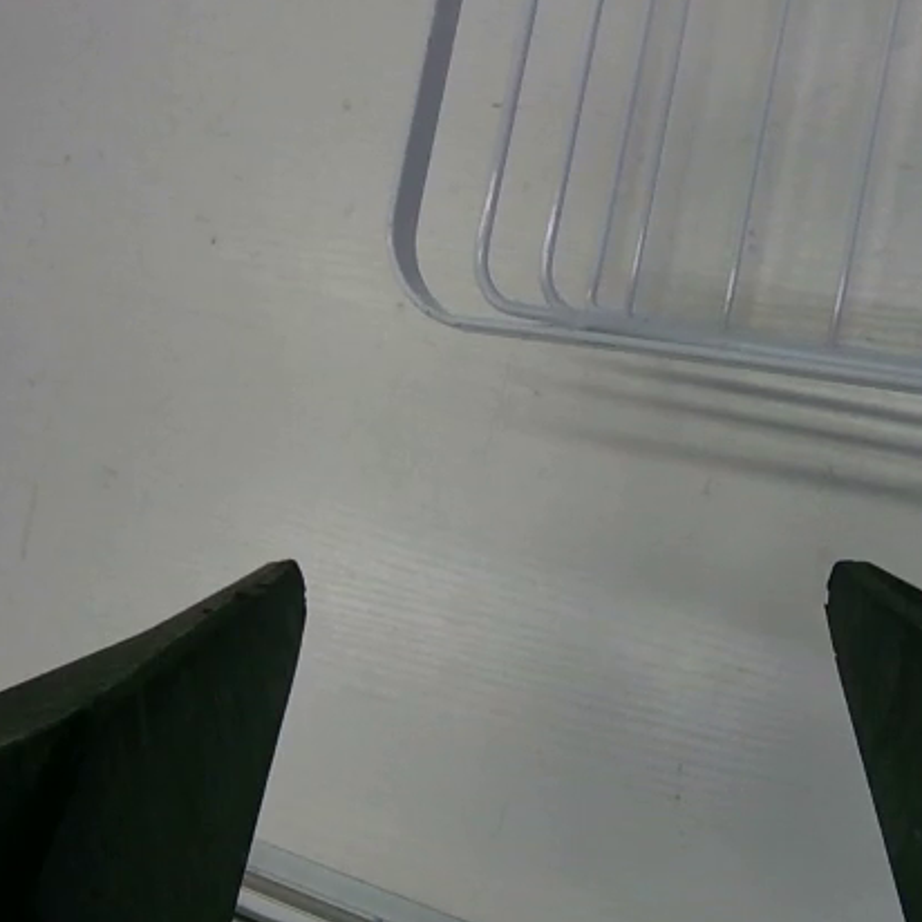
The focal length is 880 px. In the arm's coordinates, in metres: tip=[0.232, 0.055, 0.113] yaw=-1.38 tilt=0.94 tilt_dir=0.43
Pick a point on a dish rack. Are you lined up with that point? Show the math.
Dish rack: at (786, 173)
Where the gripper would land if it went straight down: (692, 544)
Gap right in the image ≈ 0.031 m
Gap up in the image ≈ 0.113 m
Image right, in the arm's axes = (cos(yaw), sin(yaw)) = (cos(-1.38), sin(-1.38)) = (0.190, -0.982)
Image up, in the arm's axes = (-sin(yaw), cos(yaw)) = (0.982, 0.190)
Move = gap right × image right + gap up × image up = 0.031 × (0.190, -0.982) + 0.113 × (0.982, 0.190) = (0.117, -0.009) m
New position = tip + move = (0.232, 0.055) + (0.117, -0.009) = (0.349, 0.046) m
Distance to move = √(0.117² + (-0.009)²) = 0.117 m
Lined up (within 0.02 m)? 0.117 ≥ 0.02, so no
